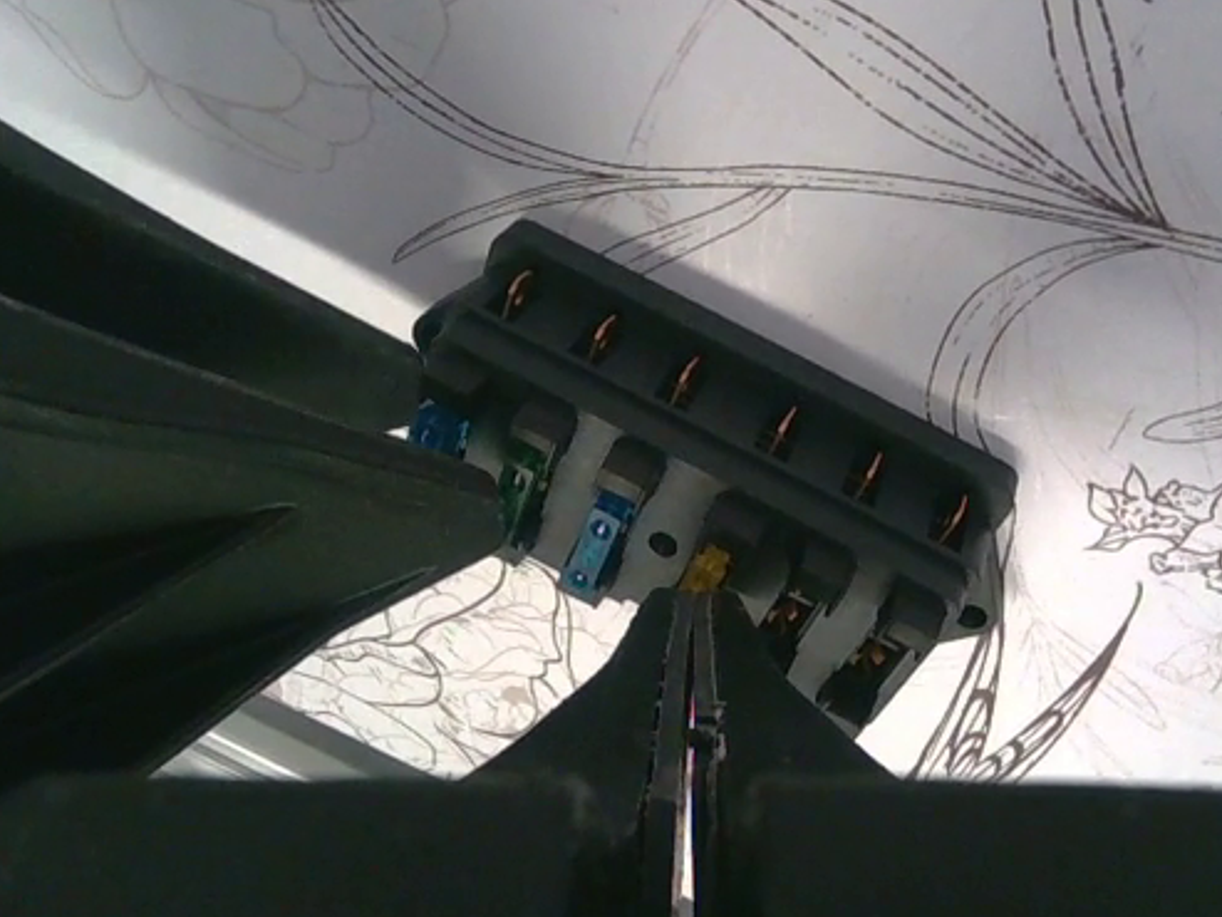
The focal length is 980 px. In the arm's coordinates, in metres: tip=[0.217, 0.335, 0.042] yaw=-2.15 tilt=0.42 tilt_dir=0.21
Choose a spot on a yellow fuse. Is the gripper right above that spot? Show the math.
Yellow fuse: at (710, 563)
Where the gripper would land: (688, 572)
Offset right in the image ≈ 0.005 m
Offset up in the image ≈ 0.007 m
Image right, in the arm's axes = (cos(yaw), sin(yaw)) = (cos(-2.15), sin(-2.15)) = (-0.547, -0.837)
Image up, in the arm's axes = (-sin(yaw), cos(yaw)) = (0.837, -0.547)
Move = offset right × image right + offset up × image up = 0.005 × (-0.547, -0.837) + 0.007 × (0.837, -0.547) = (0.003, -0.008) m
New position = tip + move = (0.217, 0.335) + (0.003, -0.008) = (0.220, 0.327) m
Distance to move = √(0.003² + (-0.008)²) = 0.009 m
Lined up (within 0.02 m)? 0.009 < 0.02, so yes
